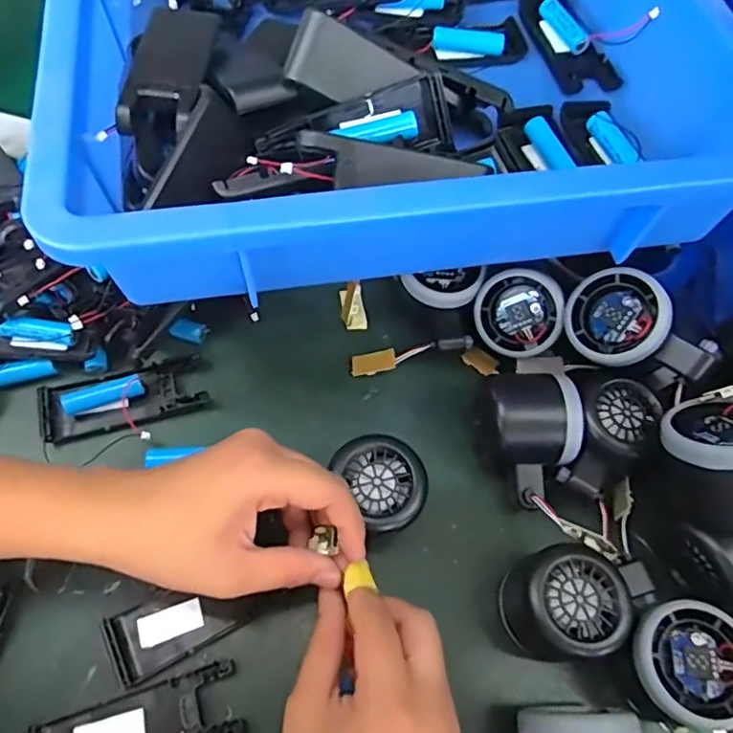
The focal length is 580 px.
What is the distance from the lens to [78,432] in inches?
14.74

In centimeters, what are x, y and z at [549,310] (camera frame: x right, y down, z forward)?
(11.7, -3.6, 36.8)

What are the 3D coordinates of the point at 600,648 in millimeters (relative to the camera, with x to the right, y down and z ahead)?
(117, 141, 289)

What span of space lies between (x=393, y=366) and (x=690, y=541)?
0.204m

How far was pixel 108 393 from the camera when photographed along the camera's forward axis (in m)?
0.371

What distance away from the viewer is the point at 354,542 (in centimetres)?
26.9

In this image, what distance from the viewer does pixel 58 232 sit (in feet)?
0.774

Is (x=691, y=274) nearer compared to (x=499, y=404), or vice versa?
(x=499, y=404)

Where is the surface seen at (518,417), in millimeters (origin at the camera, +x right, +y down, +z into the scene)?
(92, 31, 350)

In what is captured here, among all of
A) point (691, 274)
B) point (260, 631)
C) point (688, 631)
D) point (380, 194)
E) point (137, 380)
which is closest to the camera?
point (380, 194)

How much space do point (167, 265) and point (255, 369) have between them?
15.3 cm

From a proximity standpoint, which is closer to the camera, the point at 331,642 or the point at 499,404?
the point at 331,642

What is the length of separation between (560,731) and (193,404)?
27.2 centimetres

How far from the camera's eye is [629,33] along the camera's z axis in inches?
15.03

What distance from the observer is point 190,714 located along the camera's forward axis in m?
0.306

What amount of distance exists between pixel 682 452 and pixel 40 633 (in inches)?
14.40

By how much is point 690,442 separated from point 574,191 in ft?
0.490

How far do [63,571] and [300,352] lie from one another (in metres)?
0.197

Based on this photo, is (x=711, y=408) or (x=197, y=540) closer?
(x=197, y=540)

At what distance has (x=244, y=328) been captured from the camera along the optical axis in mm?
413

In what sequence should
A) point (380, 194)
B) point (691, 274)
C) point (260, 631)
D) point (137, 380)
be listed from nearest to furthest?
point (380, 194) → point (260, 631) → point (137, 380) → point (691, 274)

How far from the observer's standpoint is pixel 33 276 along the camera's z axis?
0.373 m

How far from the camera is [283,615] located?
33.0cm
